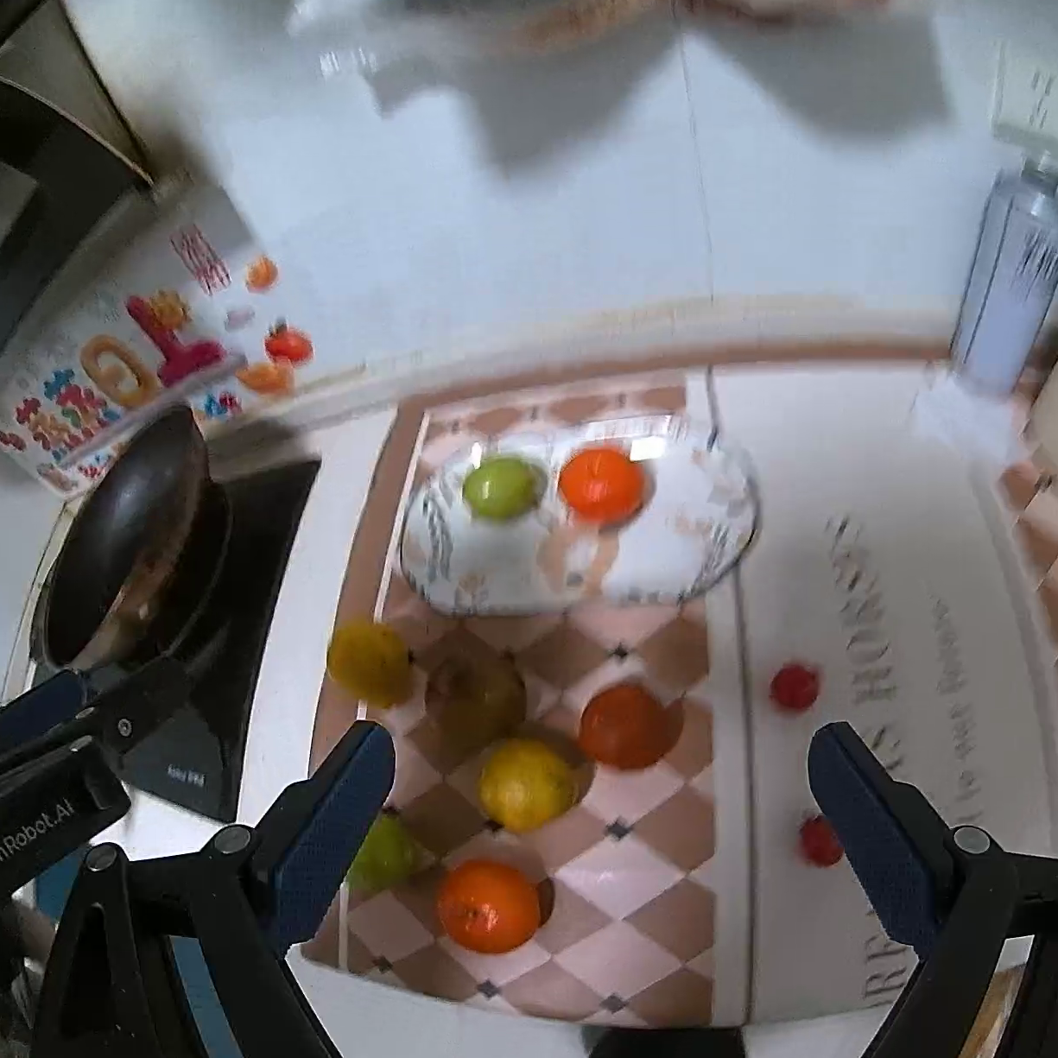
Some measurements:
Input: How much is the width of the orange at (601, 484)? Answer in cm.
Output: 6 cm
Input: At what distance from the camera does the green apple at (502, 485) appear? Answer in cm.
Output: Its depth is about 39 cm.
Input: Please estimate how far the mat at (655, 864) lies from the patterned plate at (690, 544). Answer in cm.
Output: Approximately 22 cm.
